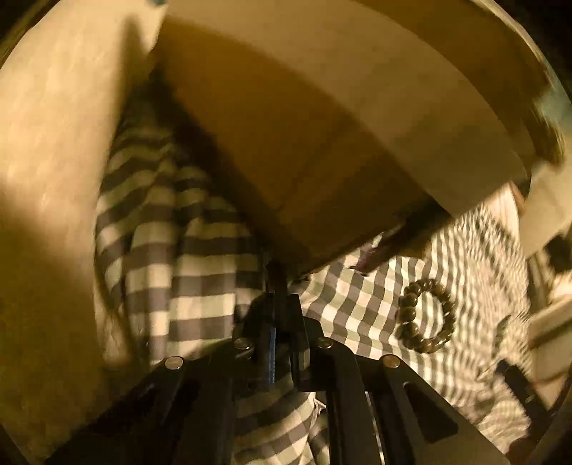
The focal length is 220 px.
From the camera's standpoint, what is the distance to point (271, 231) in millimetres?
96

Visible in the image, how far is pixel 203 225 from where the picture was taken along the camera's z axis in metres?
0.087

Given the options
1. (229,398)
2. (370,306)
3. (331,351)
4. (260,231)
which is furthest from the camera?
(370,306)

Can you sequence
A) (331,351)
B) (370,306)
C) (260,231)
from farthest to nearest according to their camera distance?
1. (370,306)
2. (260,231)
3. (331,351)

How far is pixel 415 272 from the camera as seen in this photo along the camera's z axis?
0.489 ft

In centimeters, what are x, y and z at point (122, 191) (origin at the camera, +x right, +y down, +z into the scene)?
(-6.7, -2.3, 7.6)

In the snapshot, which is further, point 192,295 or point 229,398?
point 192,295

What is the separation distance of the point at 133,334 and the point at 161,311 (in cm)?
1.6

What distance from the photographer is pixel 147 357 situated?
0.205 ft

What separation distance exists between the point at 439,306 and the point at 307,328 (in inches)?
5.49

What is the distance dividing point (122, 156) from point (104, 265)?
2.11 inches

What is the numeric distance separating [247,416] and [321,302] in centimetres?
6.8

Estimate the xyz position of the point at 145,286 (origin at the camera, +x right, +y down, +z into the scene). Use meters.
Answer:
(-0.046, 0.015, 0.067)

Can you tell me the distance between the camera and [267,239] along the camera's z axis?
0.101m

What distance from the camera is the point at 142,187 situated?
8.0 centimetres

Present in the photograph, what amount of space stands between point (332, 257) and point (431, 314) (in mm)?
125

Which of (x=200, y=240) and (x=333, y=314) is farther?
(x=333, y=314)

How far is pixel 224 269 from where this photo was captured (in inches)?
3.36

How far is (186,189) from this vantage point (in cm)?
9.0

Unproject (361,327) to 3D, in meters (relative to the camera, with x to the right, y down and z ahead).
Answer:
(0.048, 0.047, 0.113)

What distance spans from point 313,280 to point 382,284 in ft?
0.180

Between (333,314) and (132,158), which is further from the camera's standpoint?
(333,314)

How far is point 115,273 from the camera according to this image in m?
0.066
